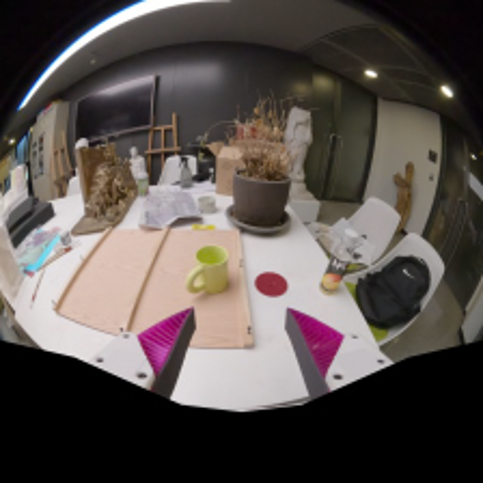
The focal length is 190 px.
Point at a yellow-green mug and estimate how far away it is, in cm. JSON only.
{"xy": [208, 268], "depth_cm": 40.0}
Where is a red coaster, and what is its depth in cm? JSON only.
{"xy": [272, 283], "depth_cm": 49.4}
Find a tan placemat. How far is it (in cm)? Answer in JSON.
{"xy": [216, 302], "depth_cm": 42.7}
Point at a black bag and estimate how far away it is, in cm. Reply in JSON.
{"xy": [393, 290], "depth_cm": 63.5}
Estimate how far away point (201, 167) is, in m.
1.959
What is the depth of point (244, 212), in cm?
70.1
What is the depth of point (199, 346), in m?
0.325
